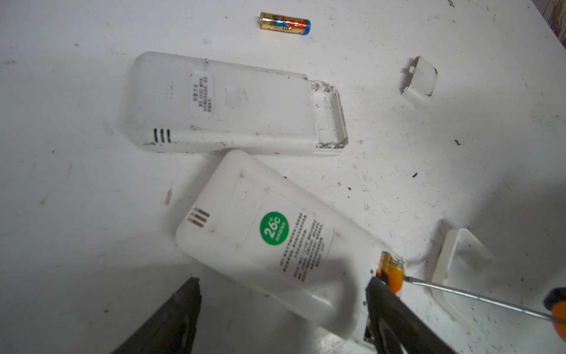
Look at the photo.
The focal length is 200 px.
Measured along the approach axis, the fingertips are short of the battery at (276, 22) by 5.0 inches.
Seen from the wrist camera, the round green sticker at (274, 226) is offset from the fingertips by 0.1 inches left.
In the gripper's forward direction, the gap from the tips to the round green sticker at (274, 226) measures 0.7 inches.
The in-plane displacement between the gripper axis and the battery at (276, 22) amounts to 0.1 inches left and 4.6 inches up.
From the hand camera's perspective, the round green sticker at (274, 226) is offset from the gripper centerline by 0.8 inches up.
